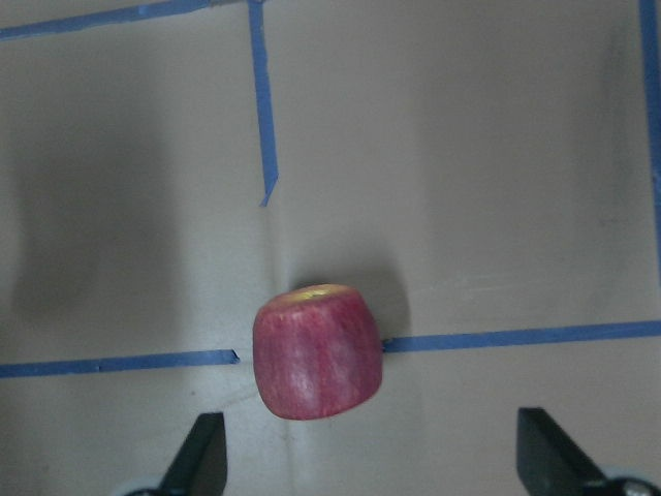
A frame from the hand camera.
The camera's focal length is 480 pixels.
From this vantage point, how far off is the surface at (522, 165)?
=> 0.302 m.
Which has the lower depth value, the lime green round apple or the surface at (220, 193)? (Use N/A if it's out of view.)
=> N/A
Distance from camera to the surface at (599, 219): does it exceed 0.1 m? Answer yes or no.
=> Yes.
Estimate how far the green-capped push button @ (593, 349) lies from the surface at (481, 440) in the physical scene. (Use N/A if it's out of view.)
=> N/A
